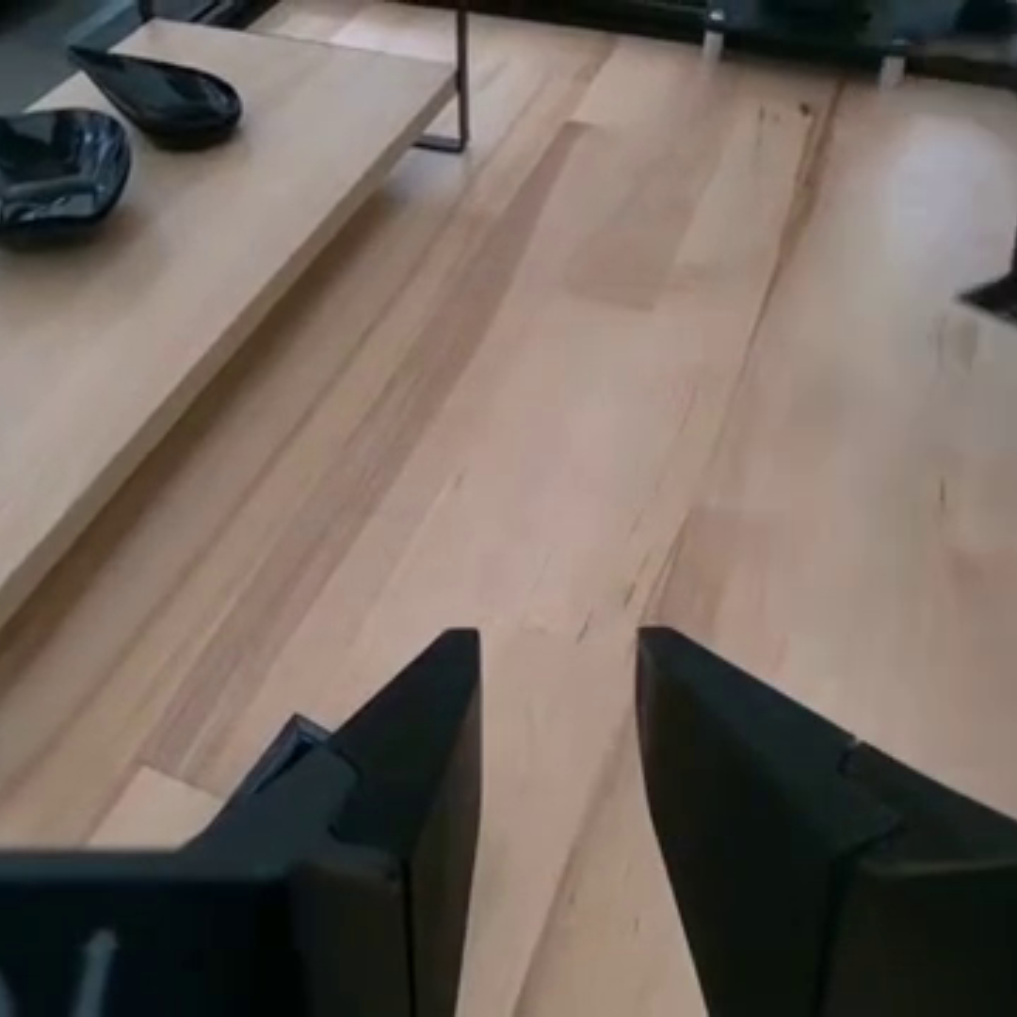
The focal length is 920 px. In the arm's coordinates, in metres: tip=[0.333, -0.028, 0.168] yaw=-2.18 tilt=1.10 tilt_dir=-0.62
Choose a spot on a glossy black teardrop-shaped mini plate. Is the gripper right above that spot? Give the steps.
Glossy black teardrop-shaped mini plate: pixel (176, 100)
Going straight down, the gripper lands: below the image
Offset right in the image ≈ -0.153 m
Offset up in the image ≈ 0.373 m
Image right, in the arm's axes = (cos(yaw), sin(yaw)) = (cos(-2.18), sin(-2.18)) = (-0.572, -0.820)
Image up, in the arm's axes = (-sin(yaw), cos(yaw)) = (0.820, -0.572)
Move = offset right × image right + offset up × image up = -0.153 × (-0.572, -0.820) + 0.373 × (0.820, -0.572) = (0.393, -0.088) m
Goal = tip + move = (0.333, -0.028) + (0.393, -0.088) = (0.726, -0.116) m
Length of the move = √(0.393² + (-0.088)²) = 0.403 m
Lined up (within 0.02 m)? 0.403 ≥ 0.02, so no
